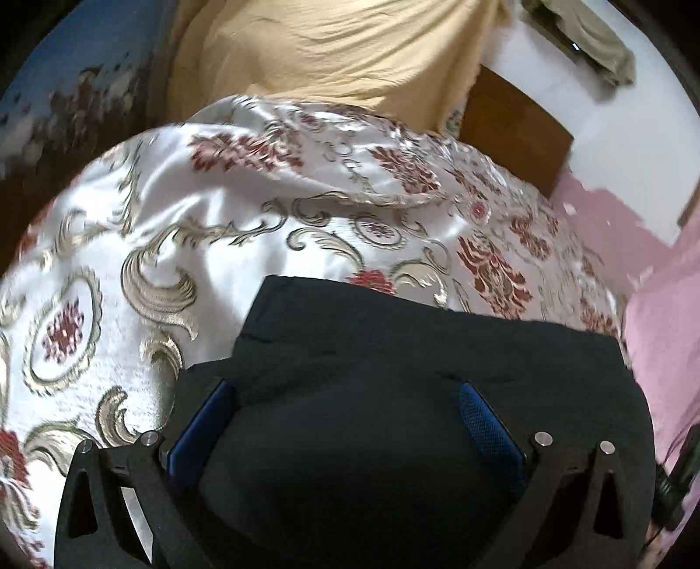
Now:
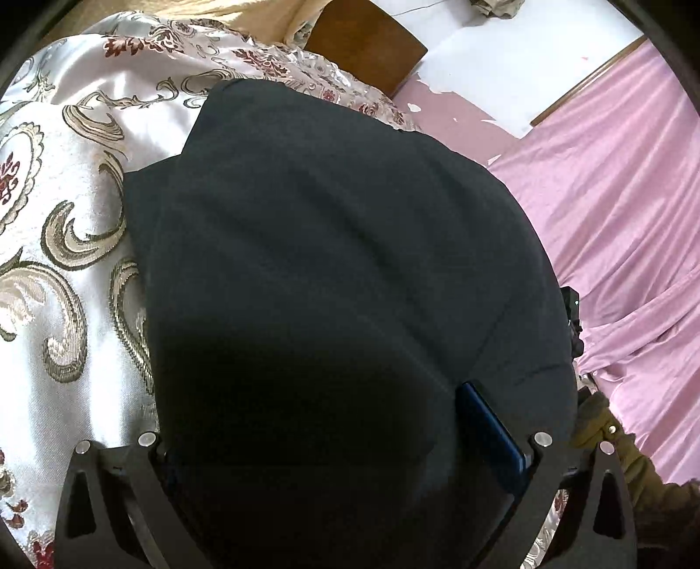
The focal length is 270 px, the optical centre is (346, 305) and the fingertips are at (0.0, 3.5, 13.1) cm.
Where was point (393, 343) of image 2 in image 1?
out of view
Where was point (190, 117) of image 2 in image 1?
[286, 265]
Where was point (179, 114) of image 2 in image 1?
[274, 259]
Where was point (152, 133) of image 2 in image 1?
[235, 287]
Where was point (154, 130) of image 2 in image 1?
[238, 282]
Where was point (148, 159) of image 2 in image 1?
[220, 334]
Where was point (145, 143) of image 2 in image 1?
[222, 303]
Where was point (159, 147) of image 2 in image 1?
[240, 310]
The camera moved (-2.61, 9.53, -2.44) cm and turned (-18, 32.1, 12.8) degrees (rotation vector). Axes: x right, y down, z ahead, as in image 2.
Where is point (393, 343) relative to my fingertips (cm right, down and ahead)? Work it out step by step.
Same point in image 1: out of view, so can't triangulate
Depth ≈ 9.7 cm
Right of the camera = (x - centre x) · depth / focal length = (393 - 346) · 9.7 / 270 = 1.7 cm
Down from the camera = (y - centre y) · depth / focal length = (343 - 305) · 9.7 / 270 = 1.4 cm
From the fingertips = (right, down, depth) - fingertips = (1.7, 1.4, 9.7) - (0.0, 3.5, 13.1) = (1.7, -2.1, -3.4) cm
Between the fingers? no
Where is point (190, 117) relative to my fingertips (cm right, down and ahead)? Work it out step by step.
Same point in image 1: (286, 265)
Lens distortion: too large to triangulate
Depth ≈ 15.8 cm
Right of the camera ≈ -13.2 cm
Down from the camera ≈ -15.9 cm
From the fingertips = (right, down, depth) - fingertips = (-13.2, -15.9, 15.8) - (0.0, 3.5, 13.1) = (-13.2, -19.4, 2.7) cm
Between the fingers? no
